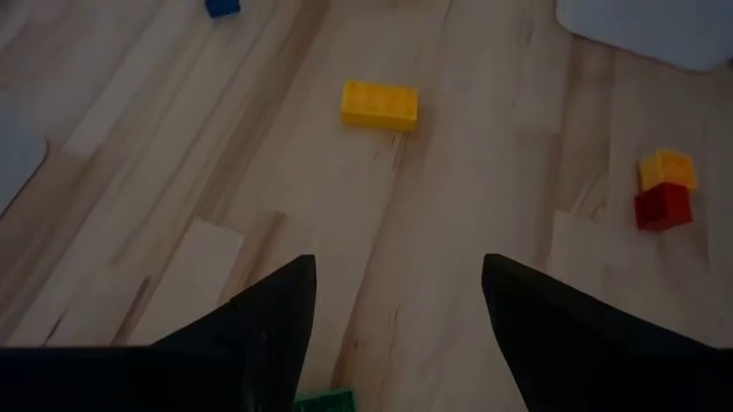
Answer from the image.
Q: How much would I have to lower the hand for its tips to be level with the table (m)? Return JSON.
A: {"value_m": 0.168}
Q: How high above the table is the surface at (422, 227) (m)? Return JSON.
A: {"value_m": 0.000}
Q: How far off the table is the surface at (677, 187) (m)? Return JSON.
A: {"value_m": 0.031}
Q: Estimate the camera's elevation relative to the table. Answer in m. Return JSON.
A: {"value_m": 0.275}
